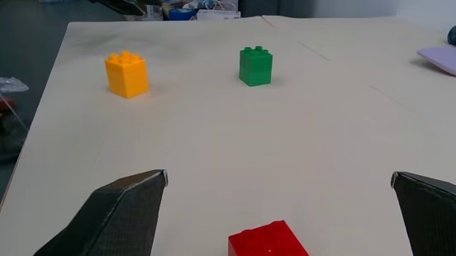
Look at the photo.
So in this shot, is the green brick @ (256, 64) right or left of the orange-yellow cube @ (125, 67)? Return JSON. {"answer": "right"}
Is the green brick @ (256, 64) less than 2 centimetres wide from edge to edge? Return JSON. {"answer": false}
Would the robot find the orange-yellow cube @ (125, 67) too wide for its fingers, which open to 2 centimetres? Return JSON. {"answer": true}
